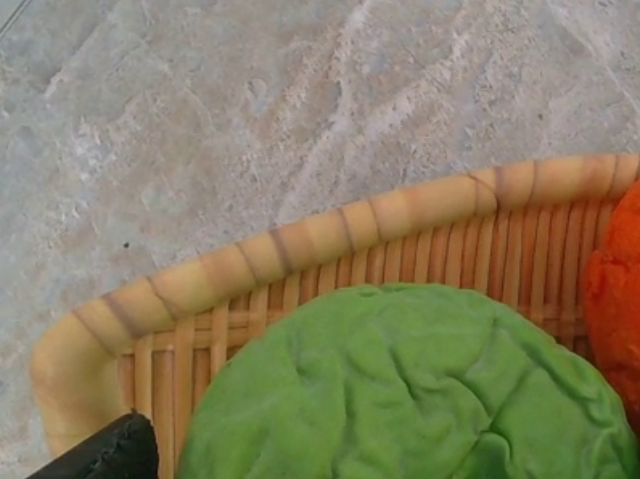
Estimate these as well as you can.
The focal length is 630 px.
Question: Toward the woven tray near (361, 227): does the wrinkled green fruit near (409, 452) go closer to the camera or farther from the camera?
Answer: farther

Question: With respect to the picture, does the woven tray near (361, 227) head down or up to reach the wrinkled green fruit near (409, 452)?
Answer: down

